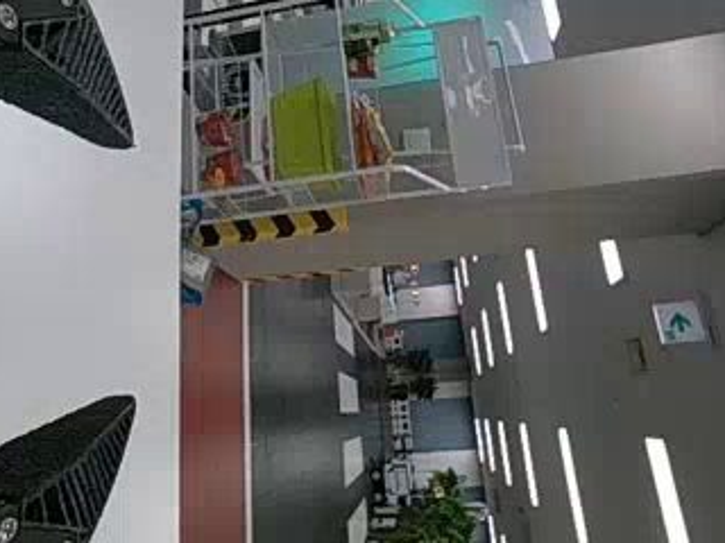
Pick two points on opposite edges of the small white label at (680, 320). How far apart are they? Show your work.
True span ≈ 22.6 cm
Edge pixels: (678, 302), (683, 342)
Span in pixels = √((683 - 678)² + (342 - 302)²) = 40 px
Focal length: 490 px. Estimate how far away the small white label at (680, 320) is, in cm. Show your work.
Depth = focal length · true span / span in pixels = 490 · 22.6 / 40 = 276.9 cm
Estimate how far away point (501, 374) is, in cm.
804.6
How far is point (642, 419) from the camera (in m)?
3.684
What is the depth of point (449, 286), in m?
9.000
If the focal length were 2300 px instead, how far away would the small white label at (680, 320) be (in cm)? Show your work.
Depth = focal length · true span / span in pixels = 2300 · 22.6 / 40 = 1299.5 cm
